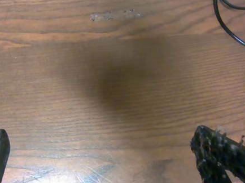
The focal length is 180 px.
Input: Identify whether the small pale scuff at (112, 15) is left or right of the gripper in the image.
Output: right
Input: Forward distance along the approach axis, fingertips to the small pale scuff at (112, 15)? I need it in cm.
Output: 24.8 cm
